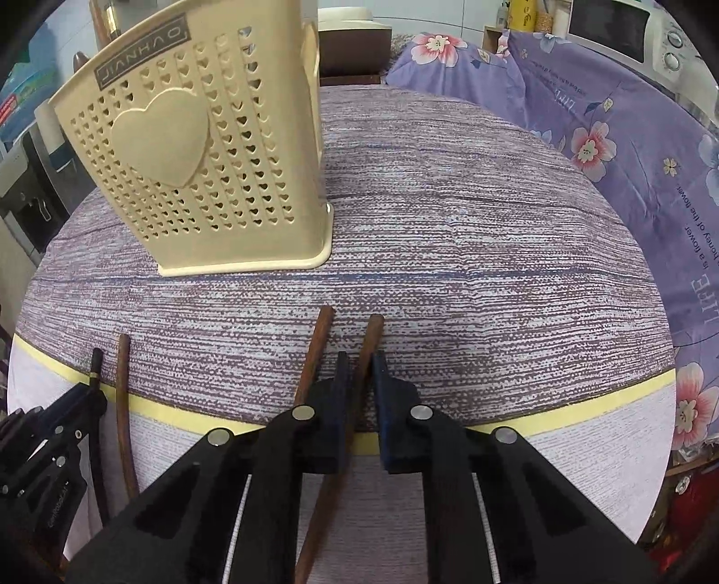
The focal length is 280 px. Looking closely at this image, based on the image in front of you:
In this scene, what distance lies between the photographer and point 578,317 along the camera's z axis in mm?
131

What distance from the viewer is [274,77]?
7.2 cm

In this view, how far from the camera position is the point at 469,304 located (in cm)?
14.5

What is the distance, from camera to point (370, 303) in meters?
0.15

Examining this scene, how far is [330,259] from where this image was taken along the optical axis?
0.17 metres

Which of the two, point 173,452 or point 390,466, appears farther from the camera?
point 173,452

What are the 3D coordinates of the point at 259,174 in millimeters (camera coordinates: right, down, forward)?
(-45, -52, 111)

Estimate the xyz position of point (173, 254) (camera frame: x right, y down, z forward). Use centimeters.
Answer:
(-12.2, -2.3, 15.1)

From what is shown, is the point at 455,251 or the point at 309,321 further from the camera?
the point at 455,251

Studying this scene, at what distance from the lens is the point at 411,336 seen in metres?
0.14

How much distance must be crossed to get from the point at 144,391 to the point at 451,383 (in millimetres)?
169

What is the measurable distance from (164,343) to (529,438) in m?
0.21

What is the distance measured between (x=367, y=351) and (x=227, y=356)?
0.07 metres

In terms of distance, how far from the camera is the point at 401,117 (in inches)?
11.66

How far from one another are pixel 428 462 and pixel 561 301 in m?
0.14

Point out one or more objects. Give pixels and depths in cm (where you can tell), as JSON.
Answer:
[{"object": "brown chopstick", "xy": [370, 335], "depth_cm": 13.4}, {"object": "floral purple cloth", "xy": [629, 148]}]

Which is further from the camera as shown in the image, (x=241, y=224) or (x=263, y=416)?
(x=241, y=224)

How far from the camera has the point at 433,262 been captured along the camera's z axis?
6.38 inches
